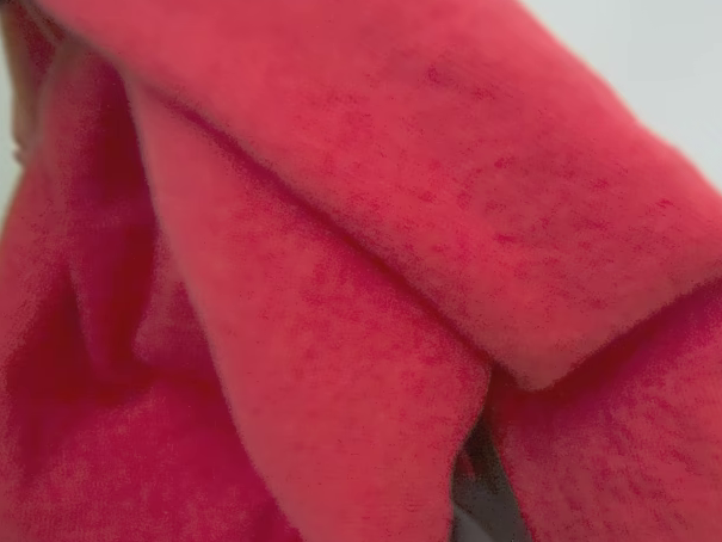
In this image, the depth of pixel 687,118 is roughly 0.52 m.
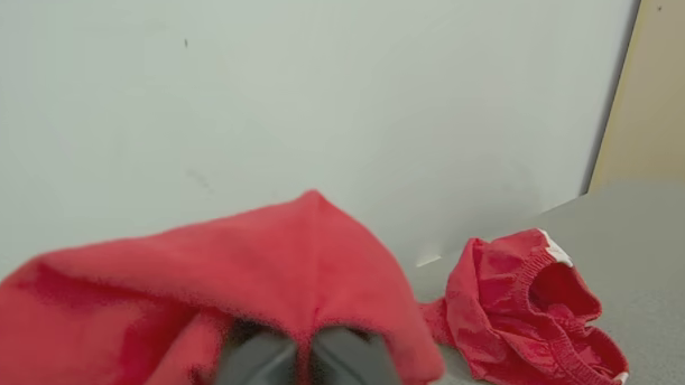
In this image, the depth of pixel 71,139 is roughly 0.55 m.
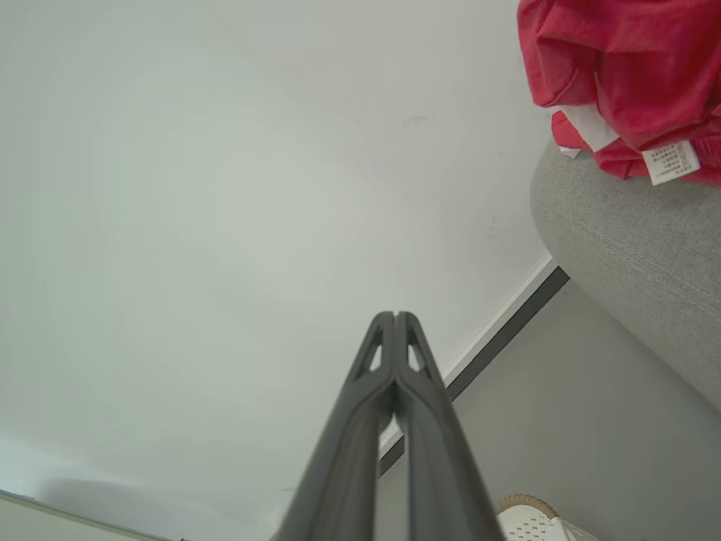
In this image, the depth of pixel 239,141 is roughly 0.61 m.
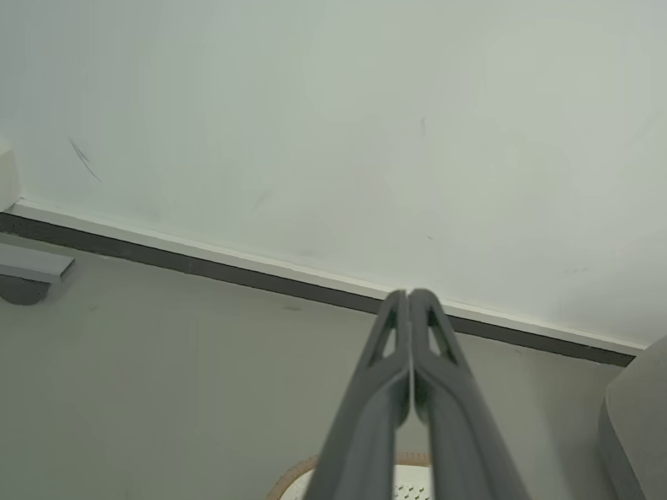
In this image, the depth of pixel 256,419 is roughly 0.59 m.
